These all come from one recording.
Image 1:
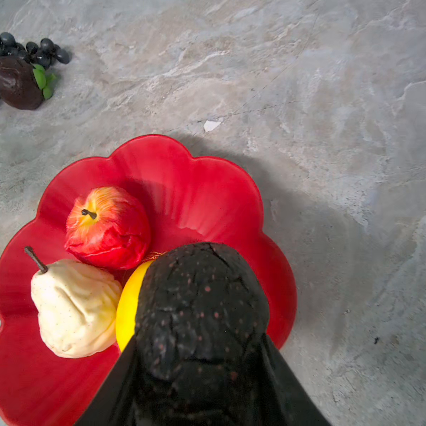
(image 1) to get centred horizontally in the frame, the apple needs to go right.
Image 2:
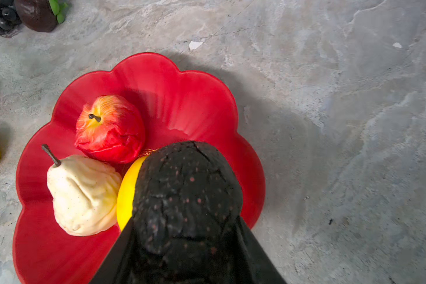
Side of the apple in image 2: left.
